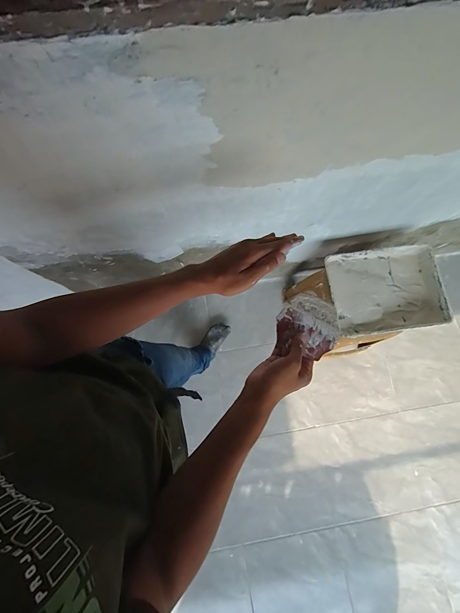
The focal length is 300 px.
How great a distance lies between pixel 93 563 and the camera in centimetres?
21.1

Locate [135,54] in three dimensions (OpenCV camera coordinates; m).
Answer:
(-0.112, -0.298, 0.350)

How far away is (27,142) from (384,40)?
0.52 meters

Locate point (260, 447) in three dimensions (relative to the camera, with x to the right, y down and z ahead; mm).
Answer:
(133, 612, 1331)

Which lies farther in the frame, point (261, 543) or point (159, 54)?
point (261, 543)

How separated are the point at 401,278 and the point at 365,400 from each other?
2.053ft

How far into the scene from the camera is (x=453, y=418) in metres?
1.35

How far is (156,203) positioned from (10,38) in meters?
0.37

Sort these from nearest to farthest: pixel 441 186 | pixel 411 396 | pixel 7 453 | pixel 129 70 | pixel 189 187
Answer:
pixel 7 453, pixel 129 70, pixel 189 187, pixel 441 186, pixel 411 396

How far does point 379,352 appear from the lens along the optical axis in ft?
4.68

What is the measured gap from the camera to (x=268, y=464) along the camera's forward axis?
1.31 meters

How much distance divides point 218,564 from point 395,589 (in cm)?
70.9

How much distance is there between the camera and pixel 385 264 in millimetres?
1031

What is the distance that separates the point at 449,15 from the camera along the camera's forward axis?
0.37m

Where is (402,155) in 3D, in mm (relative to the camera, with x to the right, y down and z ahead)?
(368, -323, 645)

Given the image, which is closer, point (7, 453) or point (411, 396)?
point (7, 453)

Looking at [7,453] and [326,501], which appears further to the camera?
[326,501]

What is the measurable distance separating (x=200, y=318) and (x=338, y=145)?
0.99m

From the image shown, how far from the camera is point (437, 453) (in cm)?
132.6

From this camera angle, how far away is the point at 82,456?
286 mm

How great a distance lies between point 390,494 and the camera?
130.6cm

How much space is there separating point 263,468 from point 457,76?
1.36 meters

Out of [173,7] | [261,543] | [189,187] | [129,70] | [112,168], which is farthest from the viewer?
[261,543]
